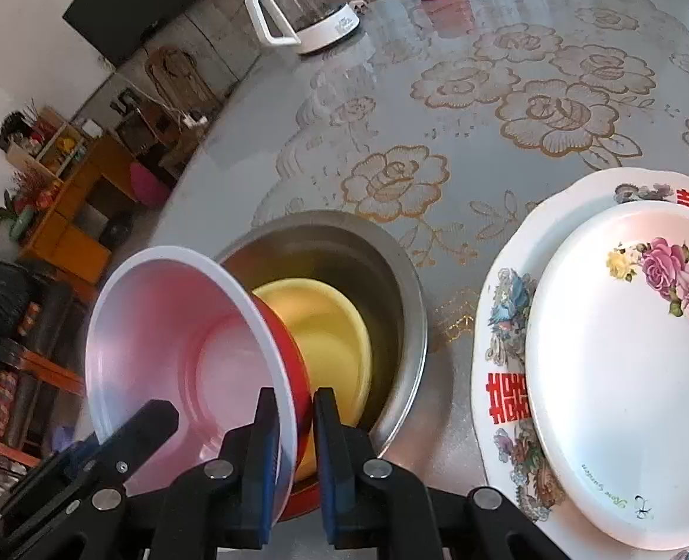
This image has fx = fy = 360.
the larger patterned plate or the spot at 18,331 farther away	spot at 18,331
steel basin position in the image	396,267
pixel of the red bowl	183,339
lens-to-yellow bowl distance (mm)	214
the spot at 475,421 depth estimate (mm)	121
